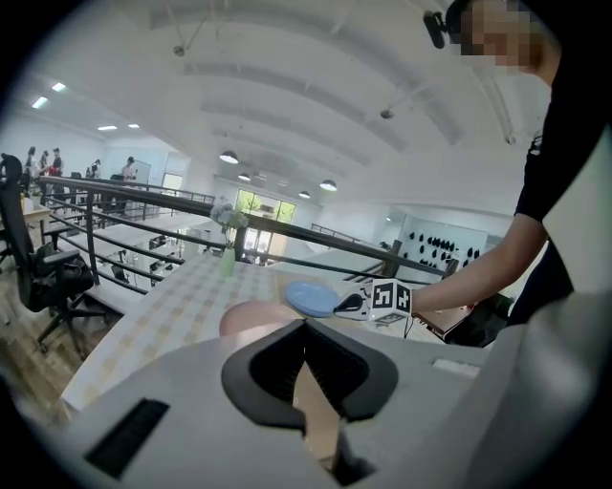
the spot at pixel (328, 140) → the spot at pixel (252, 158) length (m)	2.8
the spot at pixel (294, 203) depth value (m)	6.0
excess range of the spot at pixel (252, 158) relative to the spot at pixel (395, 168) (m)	1.3
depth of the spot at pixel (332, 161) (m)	4.4
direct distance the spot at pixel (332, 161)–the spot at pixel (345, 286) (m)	4.7
